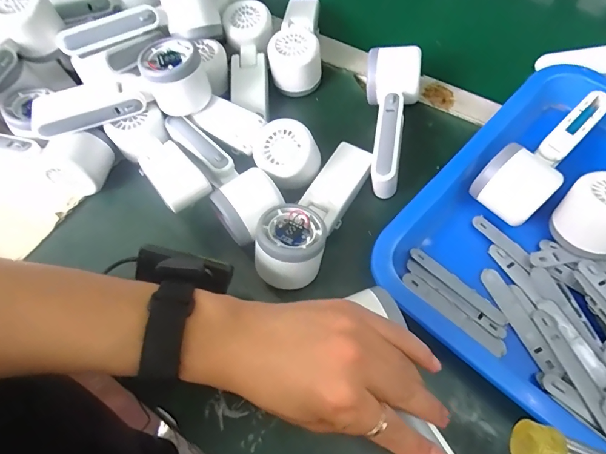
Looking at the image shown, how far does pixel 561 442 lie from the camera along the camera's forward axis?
0.653 feet

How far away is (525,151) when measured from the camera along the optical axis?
1.096 feet

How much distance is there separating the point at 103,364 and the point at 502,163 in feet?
1.096

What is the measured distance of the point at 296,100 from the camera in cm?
47.4

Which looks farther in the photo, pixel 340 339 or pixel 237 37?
pixel 237 37

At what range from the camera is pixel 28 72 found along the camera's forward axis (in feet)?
1.443

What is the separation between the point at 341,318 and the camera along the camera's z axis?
24.1 cm

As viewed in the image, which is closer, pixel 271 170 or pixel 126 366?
pixel 126 366

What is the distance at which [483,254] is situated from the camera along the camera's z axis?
1.152 ft

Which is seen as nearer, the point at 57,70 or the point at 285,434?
the point at 285,434

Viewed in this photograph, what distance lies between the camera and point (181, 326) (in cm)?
24.1

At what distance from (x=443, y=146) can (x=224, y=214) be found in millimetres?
248

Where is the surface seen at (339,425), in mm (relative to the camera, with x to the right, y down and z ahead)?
(20, 110, 216)

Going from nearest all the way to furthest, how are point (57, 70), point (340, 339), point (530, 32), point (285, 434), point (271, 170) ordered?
1. point (340, 339)
2. point (285, 434)
3. point (271, 170)
4. point (57, 70)
5. point (530, 32)

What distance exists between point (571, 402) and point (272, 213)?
264 mm

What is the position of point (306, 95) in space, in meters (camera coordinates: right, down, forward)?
(0.005, -0.159, 0.470)

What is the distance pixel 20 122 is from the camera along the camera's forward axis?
1.347ft

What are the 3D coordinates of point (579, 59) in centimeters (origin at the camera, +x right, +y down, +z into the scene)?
(30.9, -18.7, 43.5)

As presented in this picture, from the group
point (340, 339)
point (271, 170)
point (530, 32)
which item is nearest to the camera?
point (340, 339)

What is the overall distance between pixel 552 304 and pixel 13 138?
0.541 meters

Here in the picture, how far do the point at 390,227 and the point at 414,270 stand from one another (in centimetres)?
4.4

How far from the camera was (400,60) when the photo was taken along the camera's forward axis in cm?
40.3

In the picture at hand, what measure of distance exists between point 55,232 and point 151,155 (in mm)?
131
